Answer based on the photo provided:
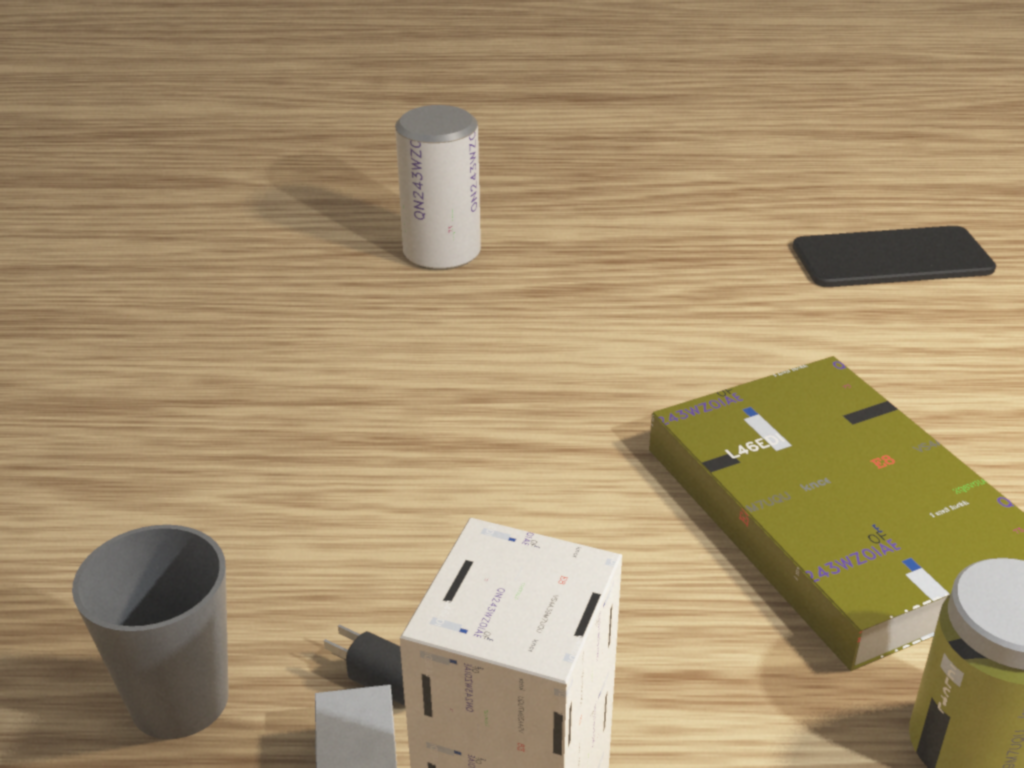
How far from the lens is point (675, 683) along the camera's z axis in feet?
2.30

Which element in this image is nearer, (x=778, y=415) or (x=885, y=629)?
(x=885, y=629)

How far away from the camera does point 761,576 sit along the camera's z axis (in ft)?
2.52

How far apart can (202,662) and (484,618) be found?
0.735ft

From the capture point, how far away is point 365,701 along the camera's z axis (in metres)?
0.65

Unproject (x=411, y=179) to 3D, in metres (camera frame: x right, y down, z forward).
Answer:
(-0.080, -0.164, 1.015)

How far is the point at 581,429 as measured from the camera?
2.905ft

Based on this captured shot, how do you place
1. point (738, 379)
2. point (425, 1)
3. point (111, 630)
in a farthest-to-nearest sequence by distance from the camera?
point (425, 1), point (738, 379), point (111, 630)

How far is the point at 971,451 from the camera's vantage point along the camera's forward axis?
864 mm

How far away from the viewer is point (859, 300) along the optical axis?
1.02m

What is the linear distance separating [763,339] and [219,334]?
16.54 inches

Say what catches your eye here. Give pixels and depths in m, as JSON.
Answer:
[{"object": "book", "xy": [837, 502], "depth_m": 0.773}, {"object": "plug", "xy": [371, 661], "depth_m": 0.682}]

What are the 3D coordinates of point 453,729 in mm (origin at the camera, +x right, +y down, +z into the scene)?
(-23, 135, 497)

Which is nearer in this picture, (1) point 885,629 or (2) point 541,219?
(1) point 885,629

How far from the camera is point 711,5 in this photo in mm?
1574

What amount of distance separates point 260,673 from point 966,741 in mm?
373

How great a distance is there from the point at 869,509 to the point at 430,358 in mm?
349

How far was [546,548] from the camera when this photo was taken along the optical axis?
0.51m
